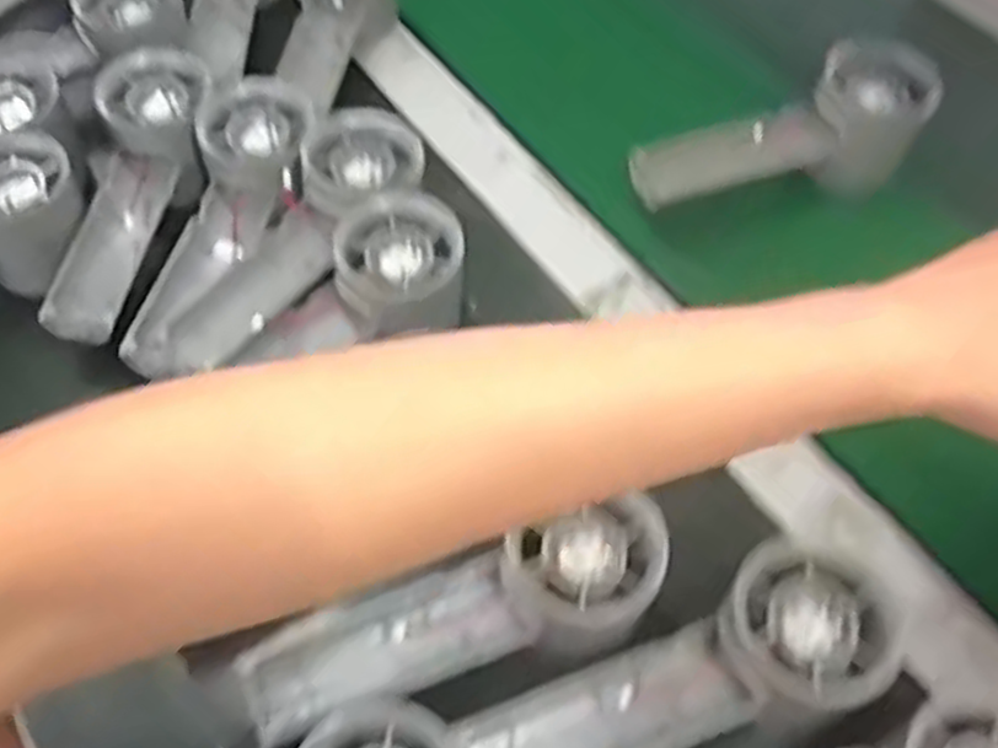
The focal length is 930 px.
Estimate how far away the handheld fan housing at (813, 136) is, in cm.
48.4
